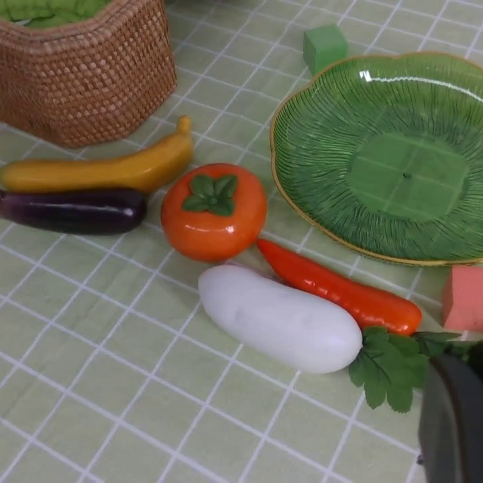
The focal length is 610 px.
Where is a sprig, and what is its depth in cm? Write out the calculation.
Location: (386, 365)
Edges: (408, 411), (414, 333)
Span in pixels = sqrt((414 - 408)**2 + (411 - 333)**2) = 78 px
True span ~ 5.4 cm
Distance = focal length * true span / span in pixels = 610 * 5.4 / 78 = 42.2 cm
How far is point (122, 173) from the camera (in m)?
0.53
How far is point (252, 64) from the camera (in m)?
0.66
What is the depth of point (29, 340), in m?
0.48
